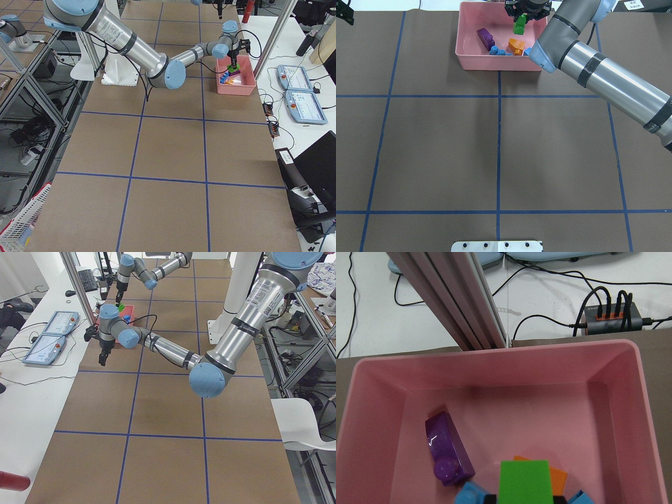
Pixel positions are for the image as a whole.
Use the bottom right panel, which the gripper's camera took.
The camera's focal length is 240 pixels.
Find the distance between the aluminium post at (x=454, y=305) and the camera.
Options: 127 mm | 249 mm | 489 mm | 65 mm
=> 249 mm
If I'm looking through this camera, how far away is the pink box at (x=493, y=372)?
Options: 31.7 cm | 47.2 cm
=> 31.7 cm
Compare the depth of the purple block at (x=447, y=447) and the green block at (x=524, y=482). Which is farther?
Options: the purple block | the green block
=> the purple block
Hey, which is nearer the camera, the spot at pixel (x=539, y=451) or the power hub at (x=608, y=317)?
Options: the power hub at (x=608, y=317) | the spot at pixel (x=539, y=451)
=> the spot at pixel (x=539, y=451)
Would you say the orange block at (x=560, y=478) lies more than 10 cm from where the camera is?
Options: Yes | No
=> Yes
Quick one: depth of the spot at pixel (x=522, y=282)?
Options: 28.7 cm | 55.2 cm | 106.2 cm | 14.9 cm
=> 55.2 cm
